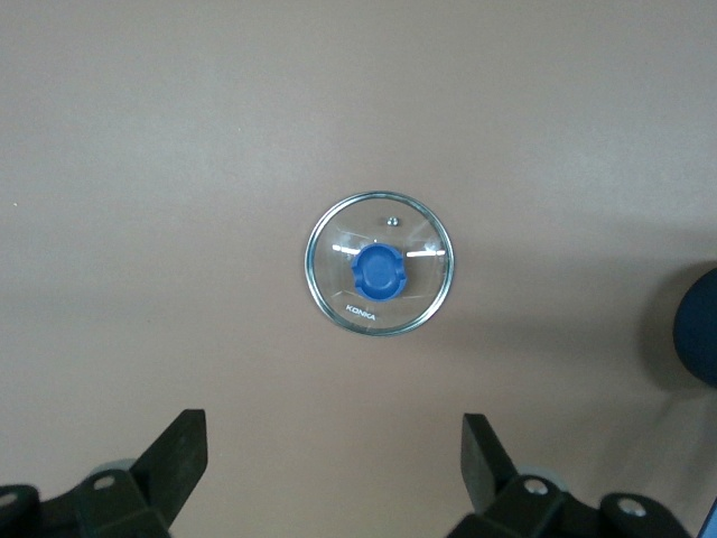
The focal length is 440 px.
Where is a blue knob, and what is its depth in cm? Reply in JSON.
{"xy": [379, 274], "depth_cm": 45.6}
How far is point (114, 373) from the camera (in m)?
0.547
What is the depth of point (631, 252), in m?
0.507
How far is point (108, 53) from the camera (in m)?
0.487
